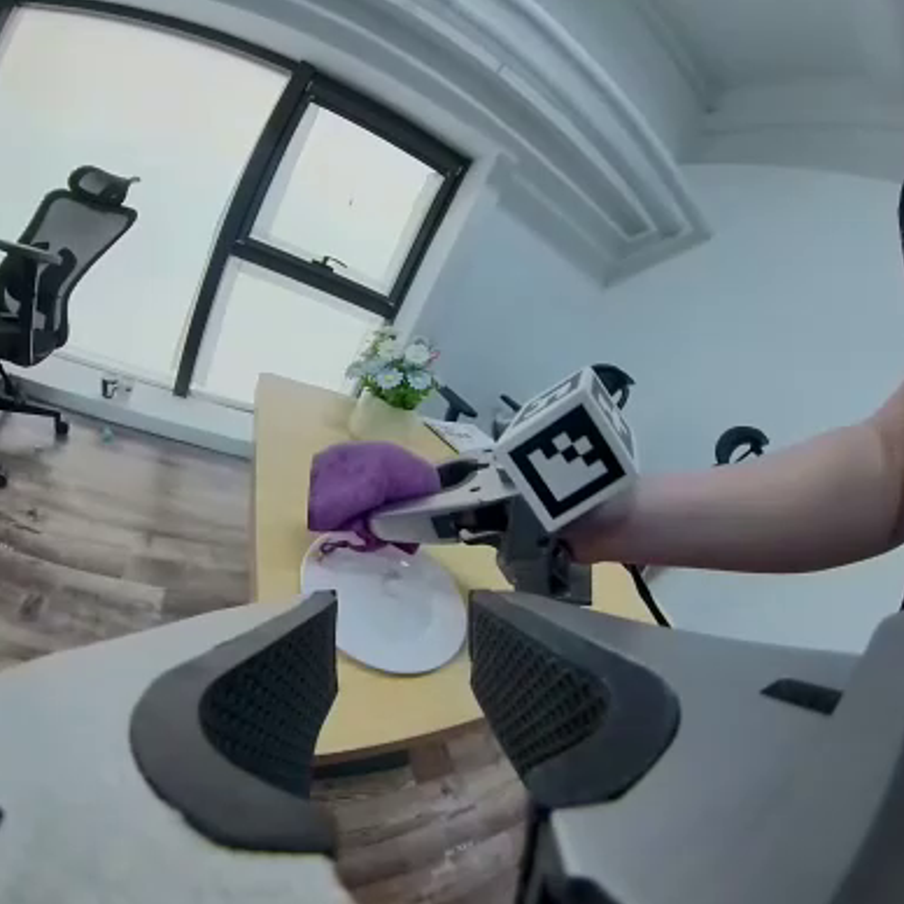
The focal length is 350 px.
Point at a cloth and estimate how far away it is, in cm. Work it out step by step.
Position in the image: (364, 483)
Opposite edges: (373, 441), (373, 546)
Span in pixels = 546 − 441 = 105 px
Physical span ≈ 8.5 cm
Distance = focal length × physical span / span in pixels = 350 × 8.5 / 105 = 28.3 cm
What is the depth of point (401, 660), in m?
0.232
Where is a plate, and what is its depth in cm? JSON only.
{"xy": [399, 618], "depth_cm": 26.9}
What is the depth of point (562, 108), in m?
1.112
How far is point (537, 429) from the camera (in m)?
0.194
